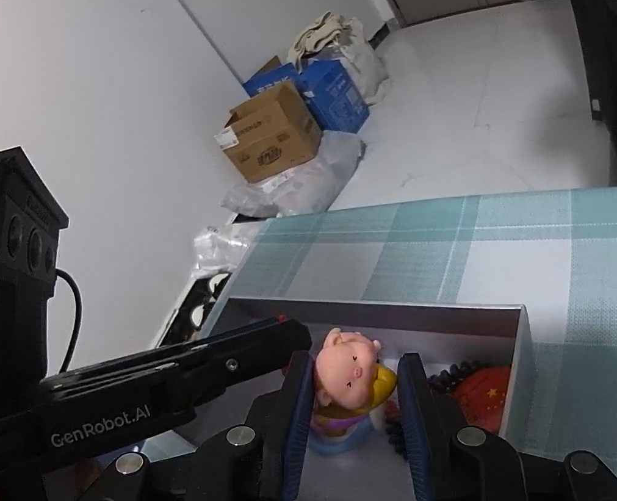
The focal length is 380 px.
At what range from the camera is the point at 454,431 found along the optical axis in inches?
2.97

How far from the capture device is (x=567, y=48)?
107.5 centimetres

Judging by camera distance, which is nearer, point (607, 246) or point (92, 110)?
point (607, 246)

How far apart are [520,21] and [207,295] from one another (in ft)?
6.300

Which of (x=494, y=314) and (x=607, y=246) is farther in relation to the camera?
(x=607, y=246)

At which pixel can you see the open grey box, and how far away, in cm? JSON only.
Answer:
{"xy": [522, 348], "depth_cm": 12.0}

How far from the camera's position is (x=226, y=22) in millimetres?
1241

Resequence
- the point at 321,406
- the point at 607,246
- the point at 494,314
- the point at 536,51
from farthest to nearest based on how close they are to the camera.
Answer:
the point at 536,51 > the point at 607,246 > the point at 494,314 > the point at 321,406

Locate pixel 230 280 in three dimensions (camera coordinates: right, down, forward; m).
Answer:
(-0.078, 0.030, 0.373)

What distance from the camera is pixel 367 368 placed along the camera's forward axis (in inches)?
4.43

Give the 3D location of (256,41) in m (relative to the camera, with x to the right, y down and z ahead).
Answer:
(-0.235, -0.852, 1.367)

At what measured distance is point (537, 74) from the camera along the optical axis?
106.2 cm

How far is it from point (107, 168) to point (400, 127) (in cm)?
97.8

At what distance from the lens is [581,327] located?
0.522 ft

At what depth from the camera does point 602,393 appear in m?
0.131

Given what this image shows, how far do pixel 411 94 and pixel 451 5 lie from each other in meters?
1.142

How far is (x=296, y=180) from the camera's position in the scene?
111.6 centimetres

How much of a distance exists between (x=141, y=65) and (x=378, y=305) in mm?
1180
